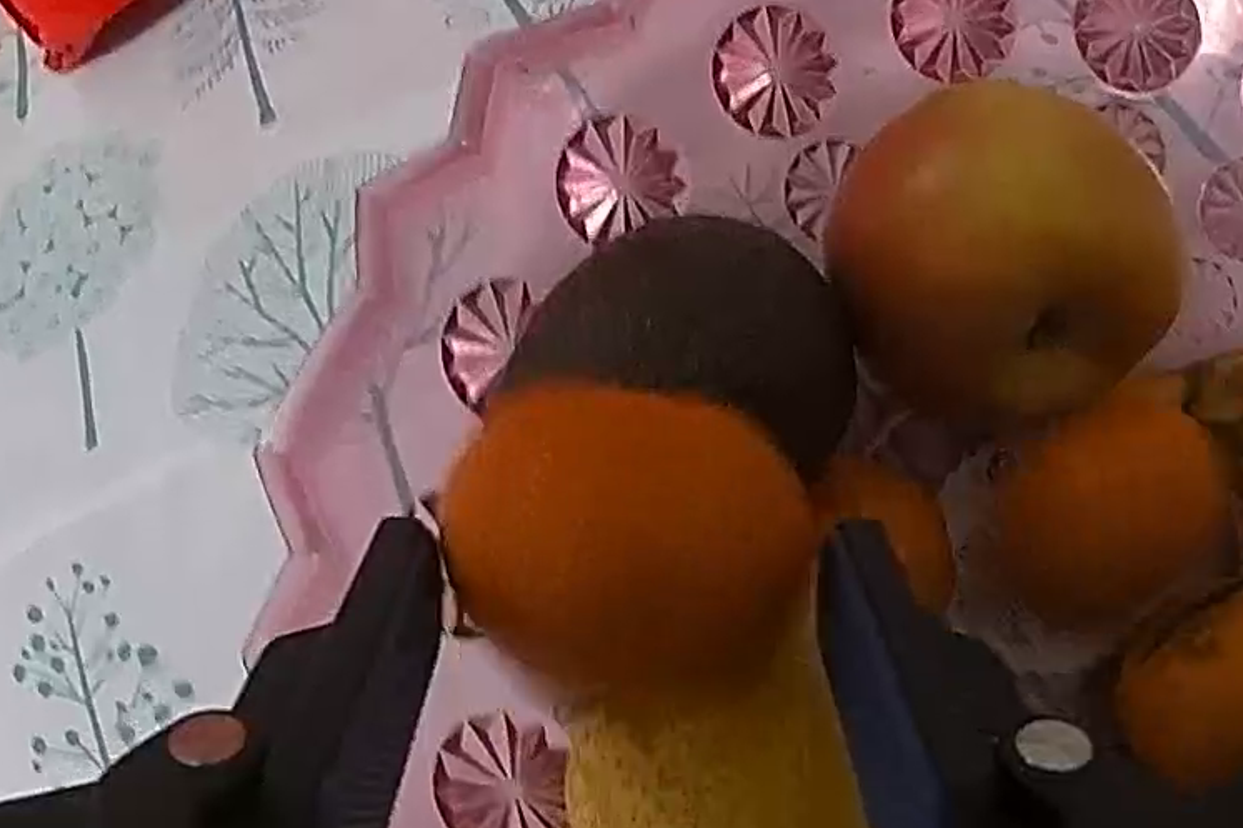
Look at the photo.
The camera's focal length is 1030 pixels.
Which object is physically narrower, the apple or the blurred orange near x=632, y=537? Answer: The blurred orange
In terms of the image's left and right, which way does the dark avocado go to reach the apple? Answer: Right
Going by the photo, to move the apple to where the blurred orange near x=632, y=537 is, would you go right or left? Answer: Left
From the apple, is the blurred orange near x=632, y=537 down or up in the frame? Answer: Down
